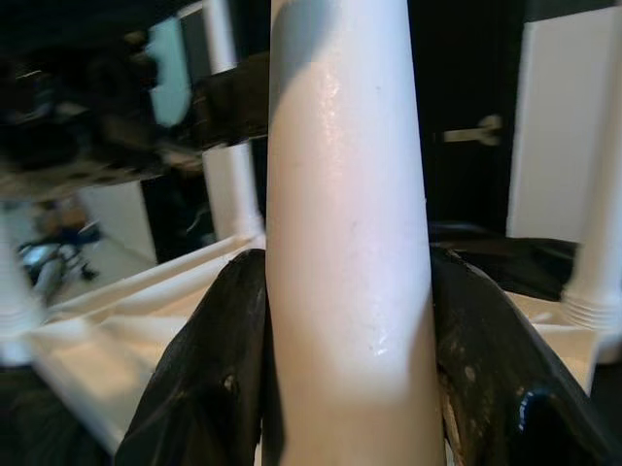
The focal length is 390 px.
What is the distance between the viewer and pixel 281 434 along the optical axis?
0.068 m

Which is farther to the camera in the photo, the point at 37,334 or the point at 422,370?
the point at 37,334

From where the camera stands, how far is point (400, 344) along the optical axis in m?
0.067

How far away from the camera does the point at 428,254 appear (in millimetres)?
77

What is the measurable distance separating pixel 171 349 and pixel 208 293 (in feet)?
0.039

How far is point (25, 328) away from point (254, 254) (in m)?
0.476

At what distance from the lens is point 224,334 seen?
62 millimetres

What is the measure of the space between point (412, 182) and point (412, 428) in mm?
44

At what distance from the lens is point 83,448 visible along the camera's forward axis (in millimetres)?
300

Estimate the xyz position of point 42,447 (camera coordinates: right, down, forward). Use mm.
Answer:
(-210, 173, 307)

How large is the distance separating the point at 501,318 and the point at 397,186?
2.9cm

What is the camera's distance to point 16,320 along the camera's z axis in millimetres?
433

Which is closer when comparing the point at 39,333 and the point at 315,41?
the point at 315,41

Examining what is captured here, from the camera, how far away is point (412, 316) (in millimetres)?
69

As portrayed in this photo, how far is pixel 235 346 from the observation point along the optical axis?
61 millimetres

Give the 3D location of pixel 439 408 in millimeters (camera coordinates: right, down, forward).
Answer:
(23, 32, 69)

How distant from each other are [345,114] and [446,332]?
44 mm

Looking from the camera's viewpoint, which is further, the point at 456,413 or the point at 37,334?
the point at 37,334

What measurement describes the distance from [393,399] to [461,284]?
0.023 meters

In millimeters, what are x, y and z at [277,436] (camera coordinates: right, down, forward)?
(-6, 37, 69)

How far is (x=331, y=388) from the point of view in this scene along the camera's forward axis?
0.066 metres
